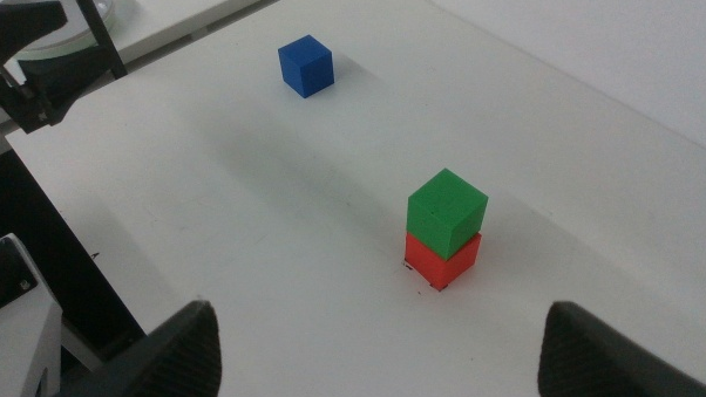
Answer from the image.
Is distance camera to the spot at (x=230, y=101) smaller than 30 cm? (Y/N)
N.
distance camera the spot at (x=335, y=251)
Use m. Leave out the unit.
0.551
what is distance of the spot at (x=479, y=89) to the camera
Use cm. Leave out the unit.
69.3
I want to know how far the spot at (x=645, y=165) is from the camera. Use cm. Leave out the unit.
60.6
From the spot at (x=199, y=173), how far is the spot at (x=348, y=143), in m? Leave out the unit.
0.180
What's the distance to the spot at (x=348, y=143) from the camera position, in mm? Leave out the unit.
644
